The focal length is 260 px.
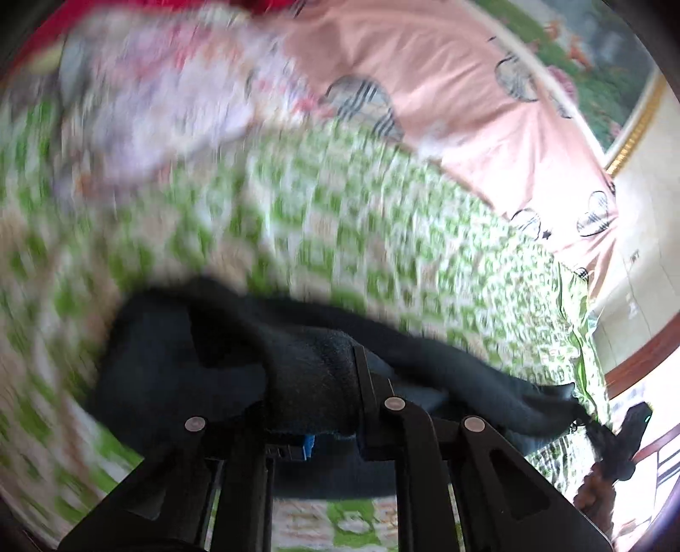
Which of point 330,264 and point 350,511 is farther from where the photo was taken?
point 330,264

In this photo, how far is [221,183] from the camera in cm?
25.5

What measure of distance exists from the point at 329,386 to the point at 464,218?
1.628ft

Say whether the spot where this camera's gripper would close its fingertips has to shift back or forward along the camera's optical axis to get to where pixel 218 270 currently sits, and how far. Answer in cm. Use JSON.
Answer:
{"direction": "forward", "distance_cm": 7.7}

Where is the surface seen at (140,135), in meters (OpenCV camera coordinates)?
(-0.190, -0.148, 0.173)

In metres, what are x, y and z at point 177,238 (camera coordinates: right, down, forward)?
(-0.138, -0.041, 0.199)

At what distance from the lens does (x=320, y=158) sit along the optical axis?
0.36 metres

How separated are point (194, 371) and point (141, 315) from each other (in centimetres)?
5.8

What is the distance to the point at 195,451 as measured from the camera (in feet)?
0.18

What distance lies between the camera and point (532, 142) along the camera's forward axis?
1.363ft

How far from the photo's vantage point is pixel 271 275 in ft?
0.75

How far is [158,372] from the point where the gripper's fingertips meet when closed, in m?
0.12

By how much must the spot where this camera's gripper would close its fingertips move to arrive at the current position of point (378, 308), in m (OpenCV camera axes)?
(0.046, -0.011, 0.139)

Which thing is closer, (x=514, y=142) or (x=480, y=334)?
(x=480, y=334)

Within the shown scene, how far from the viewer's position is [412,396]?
0.18 meters

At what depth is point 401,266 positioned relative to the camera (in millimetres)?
325

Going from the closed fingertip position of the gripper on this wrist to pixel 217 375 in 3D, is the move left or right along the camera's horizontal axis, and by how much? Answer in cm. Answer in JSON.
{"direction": "left", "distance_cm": 7.4}

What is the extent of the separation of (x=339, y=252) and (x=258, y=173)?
137 millimetres

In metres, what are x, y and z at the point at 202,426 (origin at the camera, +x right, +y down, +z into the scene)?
(-0.041, 0.043, 0.065)

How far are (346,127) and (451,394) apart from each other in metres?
0.47

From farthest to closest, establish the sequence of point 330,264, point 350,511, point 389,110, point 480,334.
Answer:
1. point 389,110
2. point 480,334
3. point 330,264
4. point 350,511

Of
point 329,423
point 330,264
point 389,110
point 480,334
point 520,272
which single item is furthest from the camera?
point 520,272

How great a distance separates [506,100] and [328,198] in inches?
18.12

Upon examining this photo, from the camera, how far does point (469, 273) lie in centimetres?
41.8

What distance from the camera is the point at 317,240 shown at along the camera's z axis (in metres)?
0.28

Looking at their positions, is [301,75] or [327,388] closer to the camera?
[327,388]

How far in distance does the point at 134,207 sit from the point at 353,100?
0.43m
